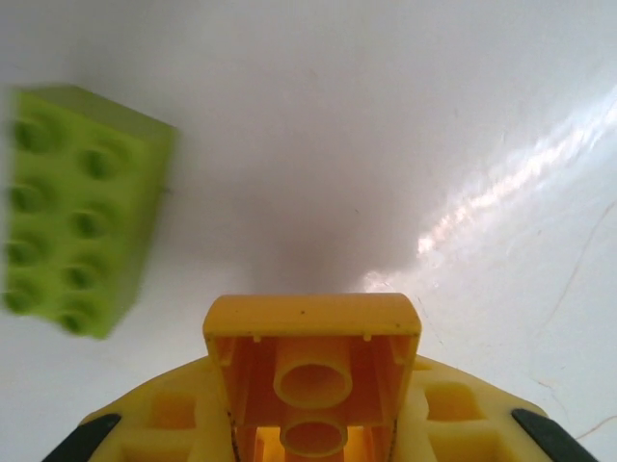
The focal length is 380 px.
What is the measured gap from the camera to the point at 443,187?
10.3 centimetres

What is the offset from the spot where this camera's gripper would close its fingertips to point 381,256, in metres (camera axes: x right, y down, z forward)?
(0.020, -0.027, 0.020)

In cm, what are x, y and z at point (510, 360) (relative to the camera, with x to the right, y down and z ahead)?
(6.7, 4.3, 12.5)

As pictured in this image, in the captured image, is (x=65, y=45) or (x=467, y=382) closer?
(x=467, y=382)

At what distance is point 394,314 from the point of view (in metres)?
0.061

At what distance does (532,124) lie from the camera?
95mm

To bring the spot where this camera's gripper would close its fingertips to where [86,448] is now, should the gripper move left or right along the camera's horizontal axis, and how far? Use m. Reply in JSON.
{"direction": "left", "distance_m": 0.034}

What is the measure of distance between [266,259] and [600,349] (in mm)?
111

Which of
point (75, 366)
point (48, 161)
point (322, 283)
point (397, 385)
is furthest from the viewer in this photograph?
point (75, 366)

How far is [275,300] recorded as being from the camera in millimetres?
64

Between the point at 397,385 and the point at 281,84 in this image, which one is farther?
the point at 281,84

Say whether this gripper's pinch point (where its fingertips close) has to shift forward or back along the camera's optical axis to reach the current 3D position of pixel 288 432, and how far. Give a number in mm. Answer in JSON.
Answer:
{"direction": "back", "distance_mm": 31}

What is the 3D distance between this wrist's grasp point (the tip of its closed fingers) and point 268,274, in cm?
3.6

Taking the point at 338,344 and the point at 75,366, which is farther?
the point at 75,366

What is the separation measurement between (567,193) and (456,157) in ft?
0.105

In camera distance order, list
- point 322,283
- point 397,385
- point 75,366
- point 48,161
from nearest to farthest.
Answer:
point 397,385 < point 48,161 < point 322,283 < point 75,366

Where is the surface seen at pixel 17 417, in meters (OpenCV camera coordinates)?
(-0.123, 0.079, 0.159)

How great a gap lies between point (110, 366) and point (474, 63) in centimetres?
15.6

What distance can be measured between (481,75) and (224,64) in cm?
6.4

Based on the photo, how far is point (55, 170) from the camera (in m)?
0.089

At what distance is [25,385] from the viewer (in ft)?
0.495

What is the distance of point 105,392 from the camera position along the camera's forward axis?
148 mm

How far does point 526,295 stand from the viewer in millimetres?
115

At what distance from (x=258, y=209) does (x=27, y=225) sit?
5.9cm

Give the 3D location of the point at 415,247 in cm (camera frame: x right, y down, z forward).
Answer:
(3.1, 0.5, 11.1)

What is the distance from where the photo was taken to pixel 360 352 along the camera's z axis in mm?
75

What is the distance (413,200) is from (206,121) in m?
0.060
